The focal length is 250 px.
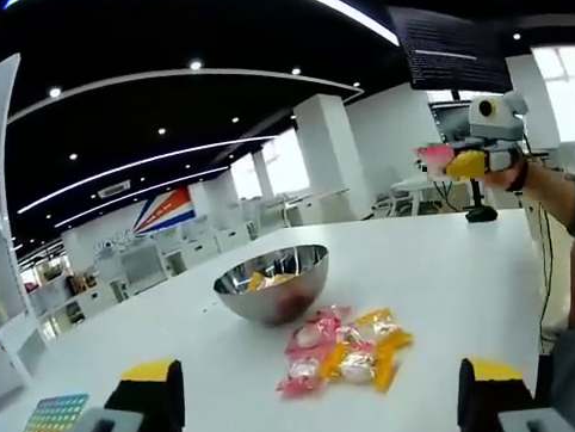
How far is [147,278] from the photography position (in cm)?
202.4

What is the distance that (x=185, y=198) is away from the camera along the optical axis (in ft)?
21.931

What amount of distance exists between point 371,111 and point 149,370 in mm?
5712

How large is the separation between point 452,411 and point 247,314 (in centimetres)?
29.2

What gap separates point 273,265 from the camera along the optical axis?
0.473m

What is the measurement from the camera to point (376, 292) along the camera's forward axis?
0.388 m

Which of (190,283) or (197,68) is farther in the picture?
(197,68)

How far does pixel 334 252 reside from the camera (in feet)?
2.253

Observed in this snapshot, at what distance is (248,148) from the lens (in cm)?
629.5

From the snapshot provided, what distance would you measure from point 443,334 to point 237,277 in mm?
361

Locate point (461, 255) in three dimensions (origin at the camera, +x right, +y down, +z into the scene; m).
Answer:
(0.334, 0.071, 0.399)

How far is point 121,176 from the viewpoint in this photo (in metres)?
5.088

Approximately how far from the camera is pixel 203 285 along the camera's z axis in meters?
0.745

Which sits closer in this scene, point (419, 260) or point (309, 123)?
point (419, 260)

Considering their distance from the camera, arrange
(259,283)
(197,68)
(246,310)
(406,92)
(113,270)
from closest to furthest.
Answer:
(246,310) → (259,283) → (113,270) → (197,68) → (406,92)

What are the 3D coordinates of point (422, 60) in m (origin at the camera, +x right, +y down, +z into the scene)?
(0.446, -0.571, 0.670)

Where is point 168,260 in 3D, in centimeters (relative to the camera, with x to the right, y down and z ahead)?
(-120.7, 41.4, 231.0)

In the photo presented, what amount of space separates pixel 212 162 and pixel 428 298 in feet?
22.281

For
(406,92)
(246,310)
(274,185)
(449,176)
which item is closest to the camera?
(449,176)

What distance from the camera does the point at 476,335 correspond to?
0.197 meters

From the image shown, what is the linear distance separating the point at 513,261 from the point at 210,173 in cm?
684.7

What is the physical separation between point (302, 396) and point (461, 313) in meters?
0.222

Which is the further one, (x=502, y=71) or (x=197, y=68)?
(x=197, y=68)
